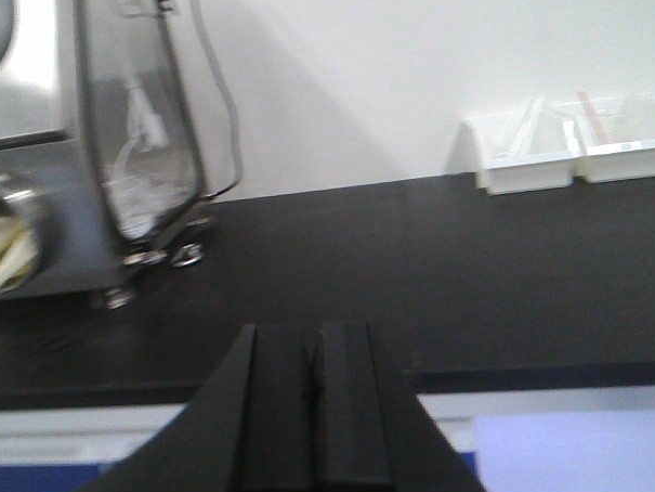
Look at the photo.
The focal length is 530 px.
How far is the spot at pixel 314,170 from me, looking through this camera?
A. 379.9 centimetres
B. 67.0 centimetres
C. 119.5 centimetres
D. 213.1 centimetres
C
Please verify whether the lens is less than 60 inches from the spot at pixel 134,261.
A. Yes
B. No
A
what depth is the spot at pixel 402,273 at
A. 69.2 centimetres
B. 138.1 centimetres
A
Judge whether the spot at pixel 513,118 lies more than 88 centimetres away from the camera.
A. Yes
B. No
A
